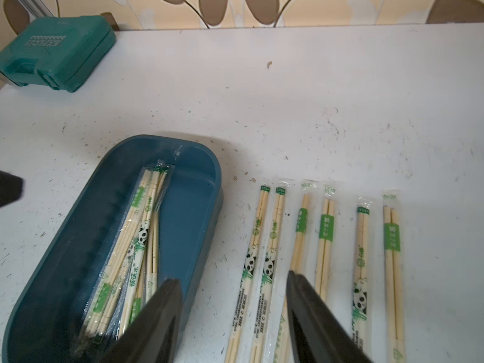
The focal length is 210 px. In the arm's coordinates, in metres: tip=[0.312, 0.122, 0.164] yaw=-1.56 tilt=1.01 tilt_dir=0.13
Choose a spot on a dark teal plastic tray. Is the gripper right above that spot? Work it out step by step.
Dark teal plastic tray: pixel (46, 319)
Spot straight below the gripper: (257, 300)
Error right in the image: about -0.228 m
Error up in the image: about -0.018 m
Image right, in the arm's axes = (cos(yaw), sin(yaw)) = (cos(-1.56), sin(-1.56)) = (0.011, -1.000)
Image up, in the arm's axes = (-sin(yaw), cos(yaw)) = (1.000, 0.011)
Move = error right * image right + error up * image up = -0.228 * (0.011, -1.000) + (-0.018) * (1.000, 0.011) = (-0.021, 0.228) m
Target = tip + move = (0.312, 0.122) + (-0.021, 0.228) = (0.291, 0.350) m
Distance to move = sqrt((-0.021)^2 + 0.228^2) = 0.229 m
Lined up (within 0.02 m)? 0.229 >= 0.02, so no
